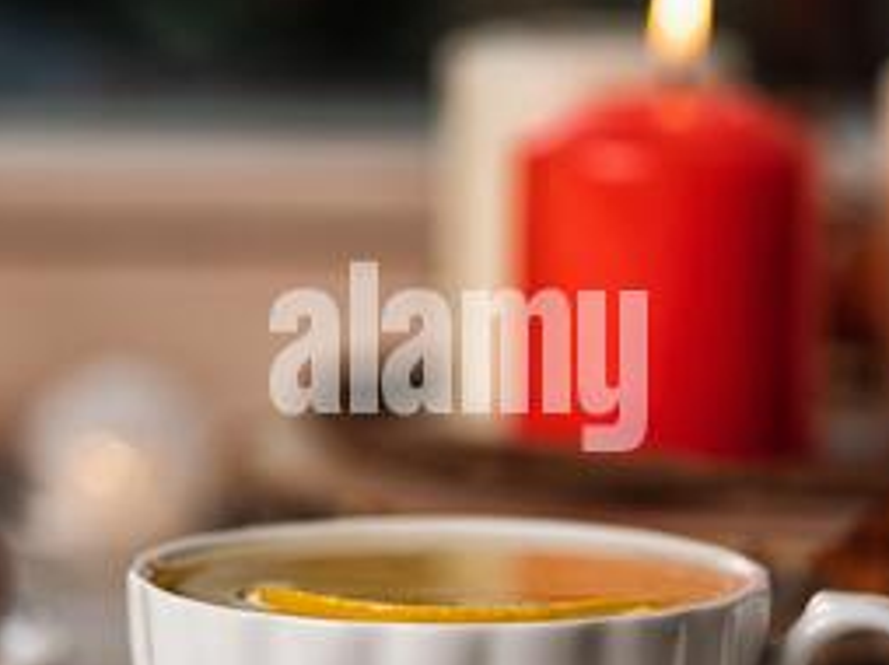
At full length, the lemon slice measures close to 6.2 centimetres.
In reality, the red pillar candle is 6.2 centimetres wide.
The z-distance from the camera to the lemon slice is 64.0 centimetres.
